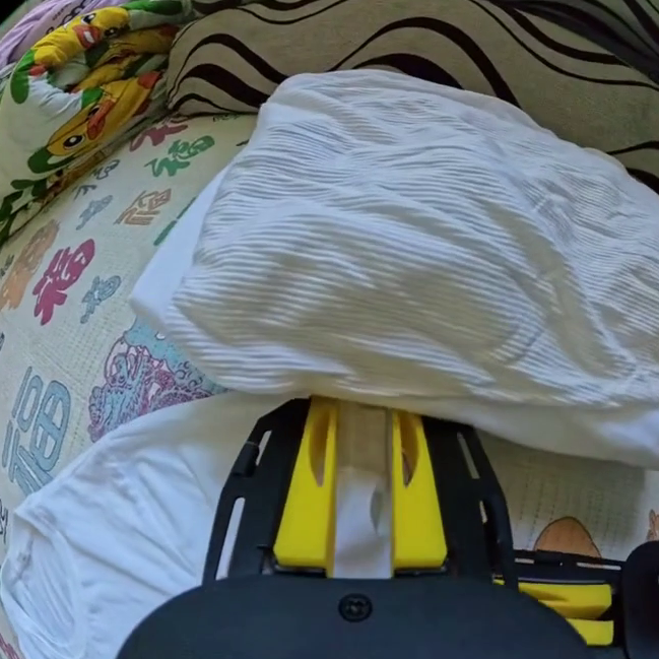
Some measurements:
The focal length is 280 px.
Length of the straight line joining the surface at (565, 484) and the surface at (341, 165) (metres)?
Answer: approx. 0.23 metres
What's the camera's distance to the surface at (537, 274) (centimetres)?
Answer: approx. 9 centimetres
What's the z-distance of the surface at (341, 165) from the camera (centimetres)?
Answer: approx. 10 centimetres
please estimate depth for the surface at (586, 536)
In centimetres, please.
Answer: approx. 11 centimetres
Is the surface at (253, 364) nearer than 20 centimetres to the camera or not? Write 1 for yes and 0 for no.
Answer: 1
